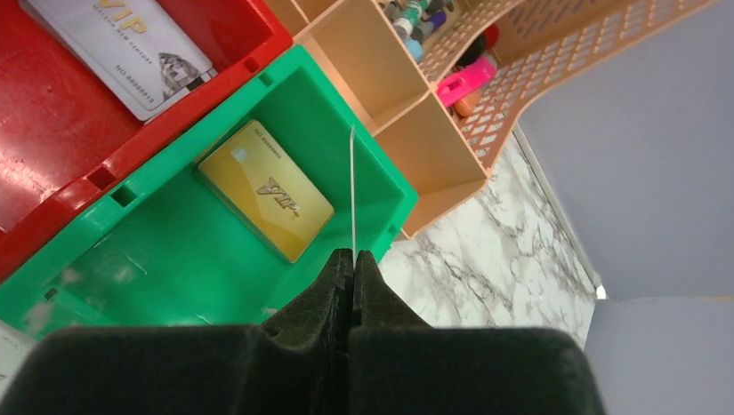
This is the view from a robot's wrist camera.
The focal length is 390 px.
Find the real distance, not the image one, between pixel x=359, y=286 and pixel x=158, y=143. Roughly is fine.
Somewhere around 0.12 m.
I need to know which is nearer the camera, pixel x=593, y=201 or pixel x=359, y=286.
That's pixel x=359, y=286.
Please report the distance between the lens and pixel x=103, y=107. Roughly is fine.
Approximately 0.22 m.
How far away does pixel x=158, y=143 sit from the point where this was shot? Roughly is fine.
Pixel x=158, y=143 sits about 0.16 m away.
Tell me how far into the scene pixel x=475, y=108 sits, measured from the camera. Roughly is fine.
Looks like 0.42 m.
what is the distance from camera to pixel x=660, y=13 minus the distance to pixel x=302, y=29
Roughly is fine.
Just about 0.08 m.
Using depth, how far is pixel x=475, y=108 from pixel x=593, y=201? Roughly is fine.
roughly 0.26 m
